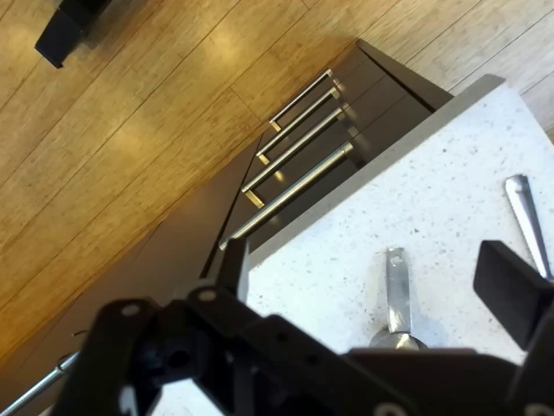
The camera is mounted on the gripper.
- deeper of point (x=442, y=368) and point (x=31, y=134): point (x=31, y=134)
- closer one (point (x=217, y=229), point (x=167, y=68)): point (x=217, y=229)
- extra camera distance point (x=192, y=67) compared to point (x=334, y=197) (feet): 2.9
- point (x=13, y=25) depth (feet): 4.0
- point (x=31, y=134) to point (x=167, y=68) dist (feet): 1.7
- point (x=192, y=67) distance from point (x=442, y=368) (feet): 4.1
